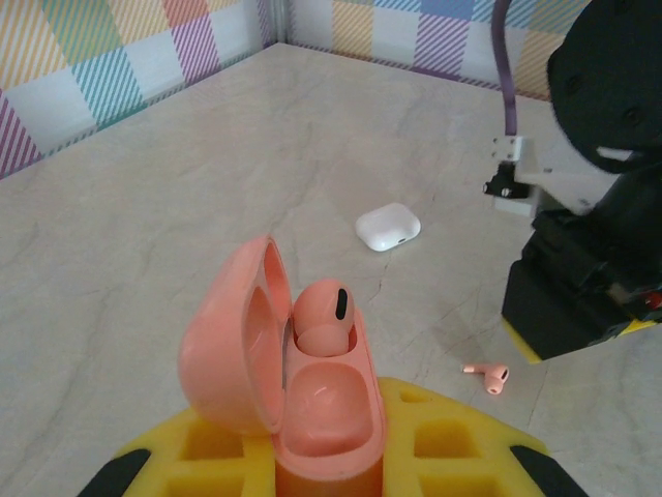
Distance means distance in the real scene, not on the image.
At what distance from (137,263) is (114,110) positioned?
348 millimetres

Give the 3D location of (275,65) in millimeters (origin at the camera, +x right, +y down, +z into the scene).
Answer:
(-89, -329, 724)

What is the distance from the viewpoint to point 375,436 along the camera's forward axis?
0.07m

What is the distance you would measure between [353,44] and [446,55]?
7.34 inches

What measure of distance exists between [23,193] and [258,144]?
0.925 ft

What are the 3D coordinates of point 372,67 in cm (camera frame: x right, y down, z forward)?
(8.3, -31.7, 70.5)

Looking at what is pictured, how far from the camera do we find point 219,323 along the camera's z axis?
0.206 ft

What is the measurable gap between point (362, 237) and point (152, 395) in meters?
0.22

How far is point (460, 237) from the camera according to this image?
399 millimetres

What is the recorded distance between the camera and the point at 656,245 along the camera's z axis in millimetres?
192

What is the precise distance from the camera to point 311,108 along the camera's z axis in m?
0.60

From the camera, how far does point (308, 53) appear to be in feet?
2.50

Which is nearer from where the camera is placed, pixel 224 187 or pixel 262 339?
pixel 262 339

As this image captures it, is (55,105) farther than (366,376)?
Yes

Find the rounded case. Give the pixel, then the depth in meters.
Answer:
(233, 357), 0.059 meters

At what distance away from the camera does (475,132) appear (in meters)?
0.54

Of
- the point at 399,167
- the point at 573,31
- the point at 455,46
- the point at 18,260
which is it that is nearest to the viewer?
the point at 573,31

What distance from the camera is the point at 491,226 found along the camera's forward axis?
40.9 centimetres
